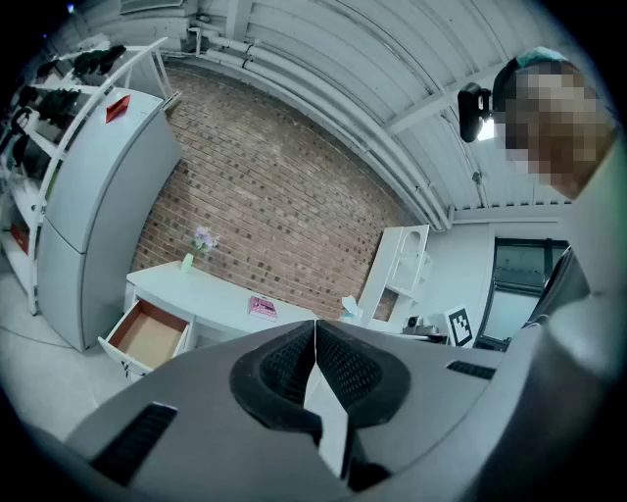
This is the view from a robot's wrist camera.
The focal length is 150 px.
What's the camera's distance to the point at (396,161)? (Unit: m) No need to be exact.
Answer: 1.57
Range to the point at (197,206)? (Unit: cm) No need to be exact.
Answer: 101
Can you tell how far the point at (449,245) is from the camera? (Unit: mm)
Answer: 2102
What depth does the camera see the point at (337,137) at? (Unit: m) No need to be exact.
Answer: 1.55
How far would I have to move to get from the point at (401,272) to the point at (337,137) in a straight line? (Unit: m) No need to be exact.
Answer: 1.75
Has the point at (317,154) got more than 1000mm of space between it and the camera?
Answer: yes
